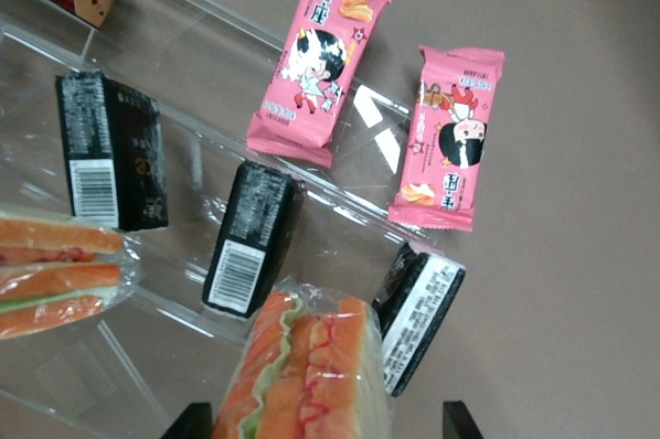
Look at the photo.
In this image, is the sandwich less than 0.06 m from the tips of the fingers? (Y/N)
Y
